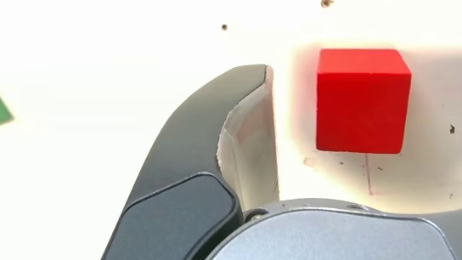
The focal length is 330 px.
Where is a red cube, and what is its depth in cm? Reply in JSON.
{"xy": [363, 100], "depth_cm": 14.8}
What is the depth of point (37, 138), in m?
0.25
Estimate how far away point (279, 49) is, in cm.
18.4
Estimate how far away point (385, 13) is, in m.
0.17
